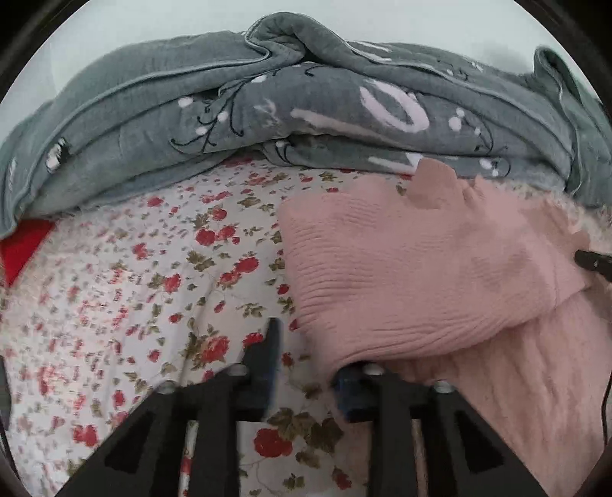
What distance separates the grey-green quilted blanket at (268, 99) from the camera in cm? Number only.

22.2

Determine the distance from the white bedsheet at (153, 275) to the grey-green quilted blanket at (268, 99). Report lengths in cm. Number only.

22.7

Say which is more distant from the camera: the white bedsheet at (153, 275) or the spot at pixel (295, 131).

spot at pixel (295, 131)

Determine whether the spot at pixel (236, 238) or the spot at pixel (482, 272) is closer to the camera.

spot at pixel (482, 272)

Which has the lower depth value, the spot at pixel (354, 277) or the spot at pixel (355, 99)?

spot at pixel (354, 277)

